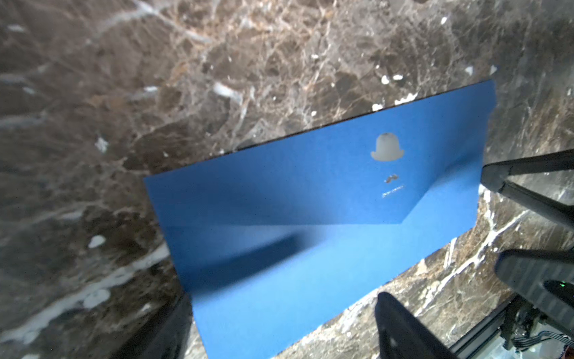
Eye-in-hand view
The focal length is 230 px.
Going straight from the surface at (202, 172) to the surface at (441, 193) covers 16.4 cm.
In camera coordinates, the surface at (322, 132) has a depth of 10.5 cm.
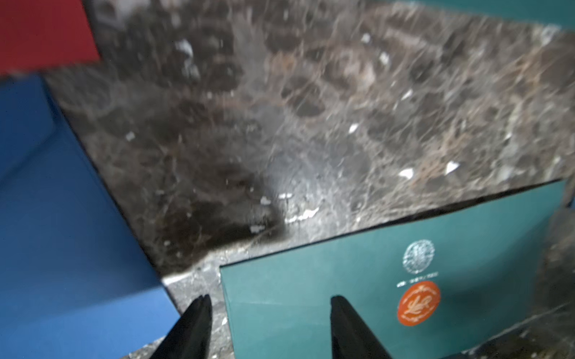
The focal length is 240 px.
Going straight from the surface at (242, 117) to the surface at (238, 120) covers 0.2 cm.
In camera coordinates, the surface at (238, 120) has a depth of 9.4 cm.
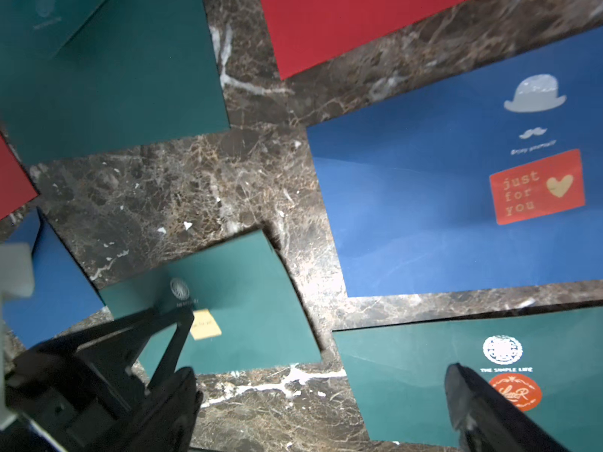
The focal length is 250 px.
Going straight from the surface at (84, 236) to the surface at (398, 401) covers 31.4 cm.
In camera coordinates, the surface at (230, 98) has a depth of 16.4 cm.
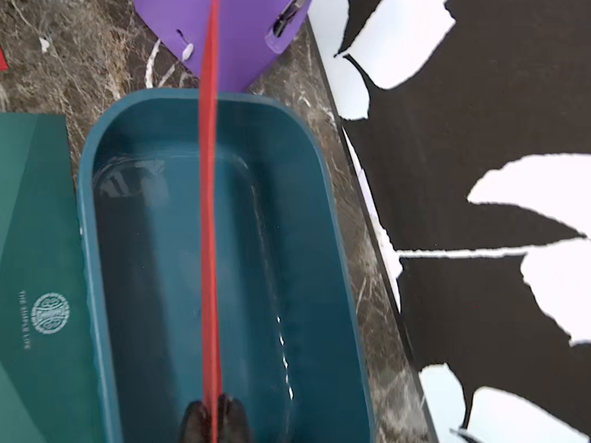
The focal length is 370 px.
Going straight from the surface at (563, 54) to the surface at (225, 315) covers 29.2 cm.
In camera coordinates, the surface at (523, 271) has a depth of 36.4 cm.
